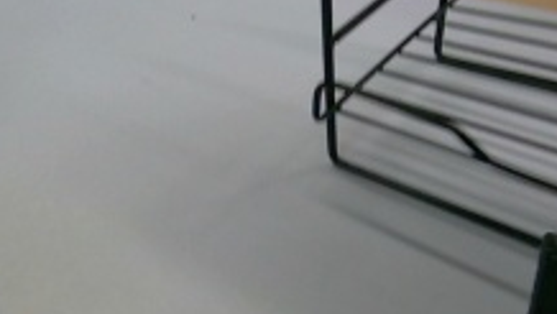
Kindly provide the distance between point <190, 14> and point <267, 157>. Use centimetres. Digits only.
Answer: 17.8
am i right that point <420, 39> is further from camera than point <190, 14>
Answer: No
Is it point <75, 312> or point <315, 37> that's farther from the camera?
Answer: point <315, 37>
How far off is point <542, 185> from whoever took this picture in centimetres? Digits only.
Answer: 25.6
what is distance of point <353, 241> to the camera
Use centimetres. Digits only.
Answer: 23.9
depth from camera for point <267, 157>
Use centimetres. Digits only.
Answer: 28.6
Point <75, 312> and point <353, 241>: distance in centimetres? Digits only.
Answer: 12.1
